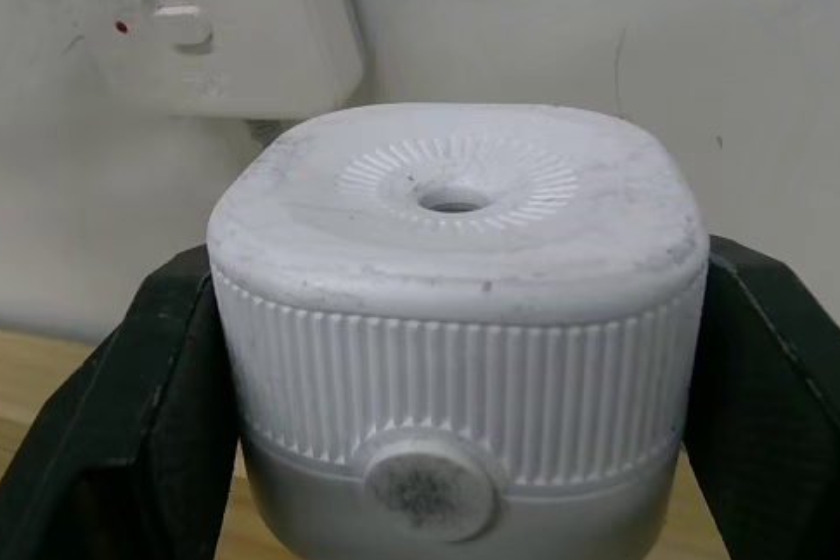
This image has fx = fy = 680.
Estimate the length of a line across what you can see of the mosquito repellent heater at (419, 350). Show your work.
Actual span ≈ 5.0 cm
Edge pixels: (227, 350), (693, 350)
Span in pixels = 693 - 227 = 466 px
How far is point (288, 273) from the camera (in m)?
0.066
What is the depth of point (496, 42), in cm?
19.8
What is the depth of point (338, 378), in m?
0.066
